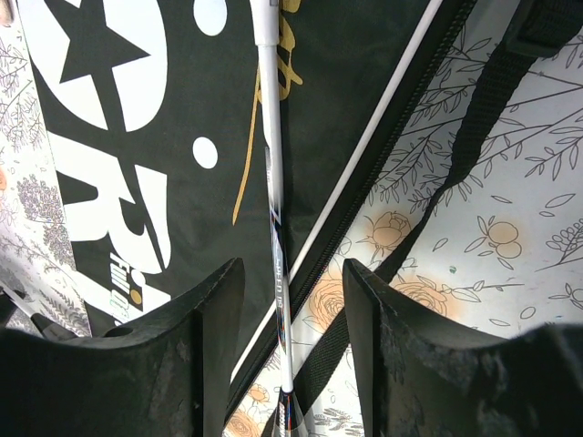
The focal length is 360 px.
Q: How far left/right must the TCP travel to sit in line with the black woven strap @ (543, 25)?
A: From here, 72 mm right.
